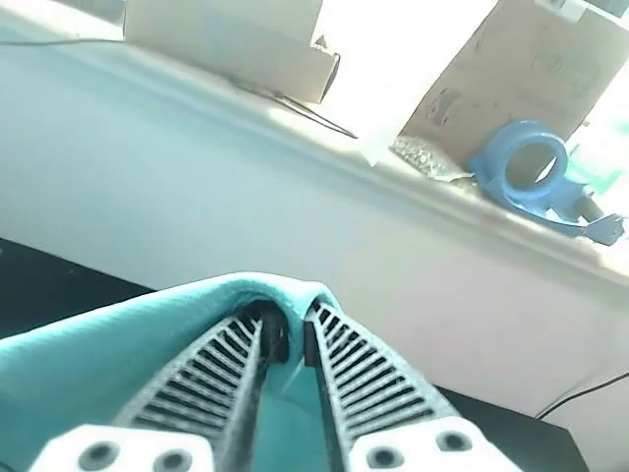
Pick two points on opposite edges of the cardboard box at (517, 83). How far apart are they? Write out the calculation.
Physical span ≈ 16.5 cm
Edges: (466, 44), (576, 128)
Apparent span = √((576 − 466)² + (128 − 44)²) = 138 px
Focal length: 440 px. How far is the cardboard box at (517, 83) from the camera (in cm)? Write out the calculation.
Distance = focal length × physical span / apparent span = 440 × 16.5 / 138 = 52.6 cm
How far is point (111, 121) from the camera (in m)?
0.45
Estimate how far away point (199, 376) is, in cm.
9.3
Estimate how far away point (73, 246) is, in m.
0.52
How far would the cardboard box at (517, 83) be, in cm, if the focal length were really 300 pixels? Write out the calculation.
Distance = focal length × physical span / apparent span = 300 × 16.5 / 138 = 35.9 cm
